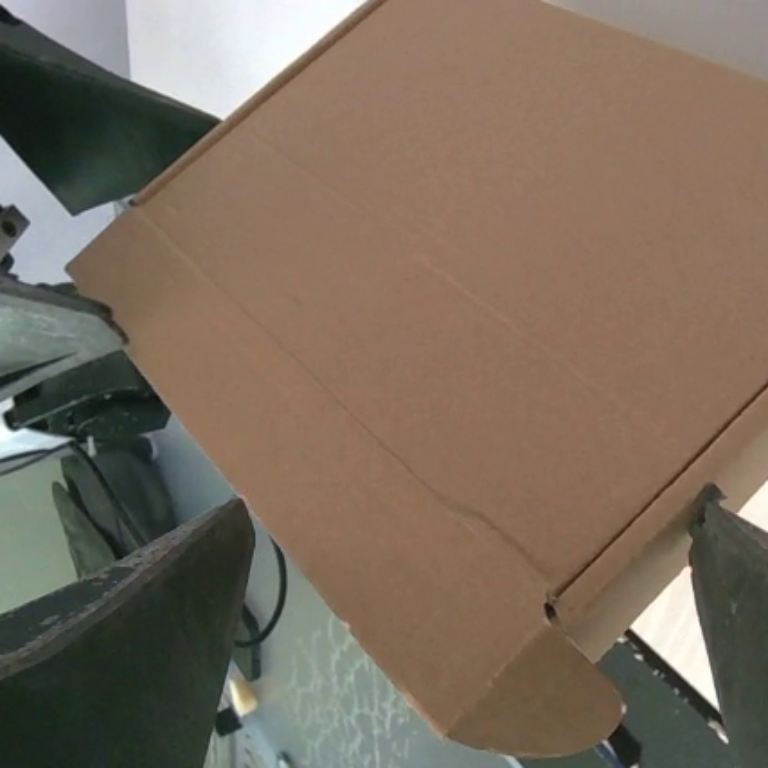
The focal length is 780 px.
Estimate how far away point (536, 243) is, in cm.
18.2
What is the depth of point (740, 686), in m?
0.12
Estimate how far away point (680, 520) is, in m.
0.15
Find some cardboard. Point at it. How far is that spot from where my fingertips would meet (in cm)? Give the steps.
Where the fingertips would meet: at (467, 520), depth ≈ 14.9 cm
Cardboard: at (518, 274), depth ≈ 17.9 cm
Ahead = object depth - fingertip depth = 17.9 - 14.9 = 3.0 cm
Right of the fingertips ≈ 1.1 cm
Down from the fingertips ≈ -5.3 cm
Straight-line distance = √(ahead² + right² + down²) = √(3.0² + 1.1² + (-5.3)²) = 6.2 cm
